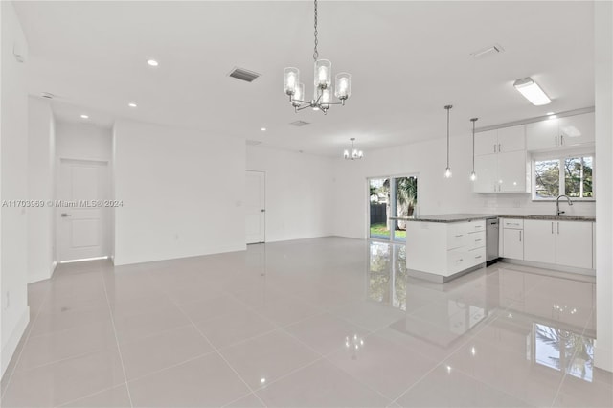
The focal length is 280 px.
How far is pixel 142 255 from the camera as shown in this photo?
5.55 m

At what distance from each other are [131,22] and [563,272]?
22.5ft

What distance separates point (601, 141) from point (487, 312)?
193cm

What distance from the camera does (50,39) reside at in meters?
2.72

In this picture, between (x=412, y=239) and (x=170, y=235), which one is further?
(x=170, y=235)

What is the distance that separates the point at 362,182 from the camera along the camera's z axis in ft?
29.5

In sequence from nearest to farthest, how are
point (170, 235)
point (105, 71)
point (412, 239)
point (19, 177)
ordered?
1. point (19, 177)
2. point (105, 71)
3. point (412, 239)
4. point (170, 235)

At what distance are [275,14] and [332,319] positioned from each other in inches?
113

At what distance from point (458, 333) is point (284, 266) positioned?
319 cm

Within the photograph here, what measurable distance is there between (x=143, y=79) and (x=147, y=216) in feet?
9.63

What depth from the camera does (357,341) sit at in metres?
2.44

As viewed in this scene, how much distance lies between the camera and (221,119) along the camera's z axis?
17.5 feet

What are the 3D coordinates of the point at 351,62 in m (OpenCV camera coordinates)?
(0.50, -1.59, 3.18)

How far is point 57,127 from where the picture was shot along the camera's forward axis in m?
5.54

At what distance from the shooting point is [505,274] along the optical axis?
4.67 meters

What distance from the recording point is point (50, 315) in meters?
2.99

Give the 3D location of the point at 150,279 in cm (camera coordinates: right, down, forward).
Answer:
(-241, 116, 439)

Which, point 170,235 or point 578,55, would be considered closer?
point 578,55

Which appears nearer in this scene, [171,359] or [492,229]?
[171,359]

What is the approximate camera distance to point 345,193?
9.52 meters

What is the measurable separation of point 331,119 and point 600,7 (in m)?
3.73

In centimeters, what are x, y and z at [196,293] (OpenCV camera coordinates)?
(-144, 117, 371)

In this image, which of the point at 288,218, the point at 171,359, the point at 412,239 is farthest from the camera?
the point at 288,218
